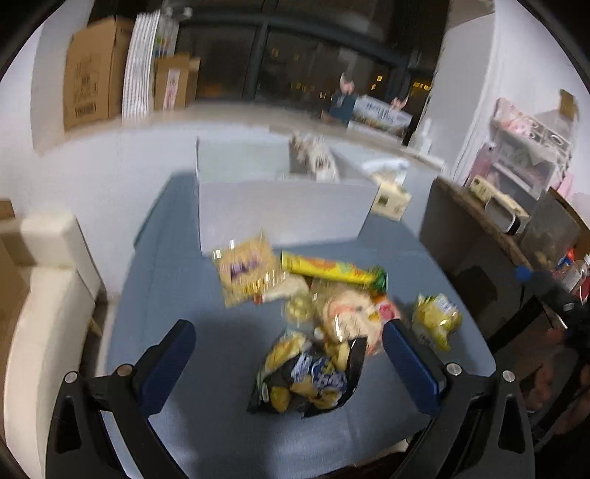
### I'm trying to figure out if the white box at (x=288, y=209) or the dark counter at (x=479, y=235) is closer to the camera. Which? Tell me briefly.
Closer: the white box

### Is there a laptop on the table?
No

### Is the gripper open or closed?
Open

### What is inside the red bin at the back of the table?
The bin is white, not red; a pale crumpled item shows at its right side.

